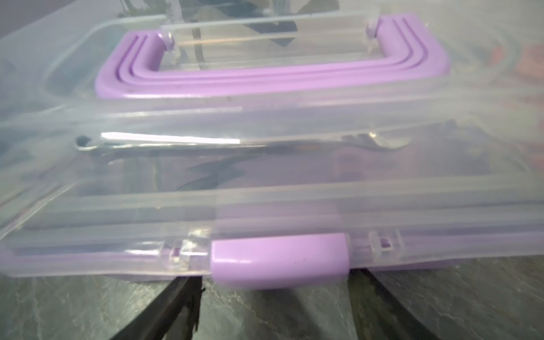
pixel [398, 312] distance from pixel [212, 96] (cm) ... 10
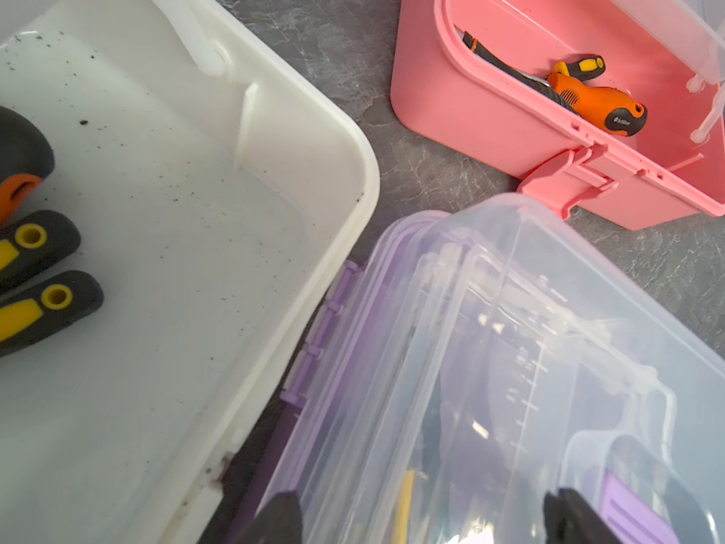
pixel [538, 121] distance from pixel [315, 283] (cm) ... 16
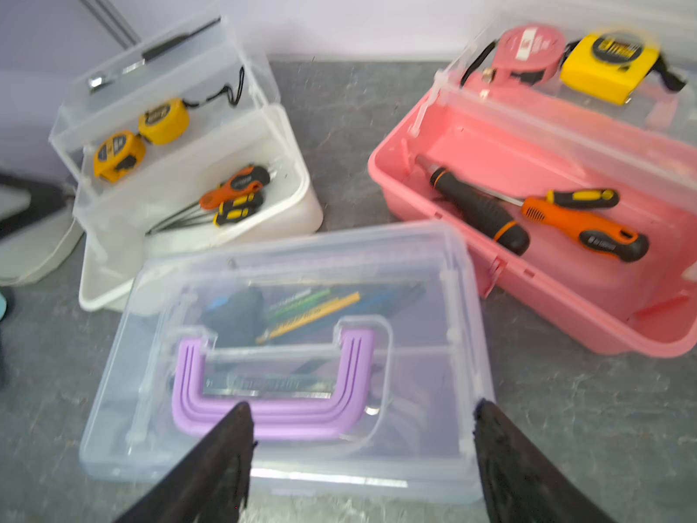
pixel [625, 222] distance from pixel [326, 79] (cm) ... 44
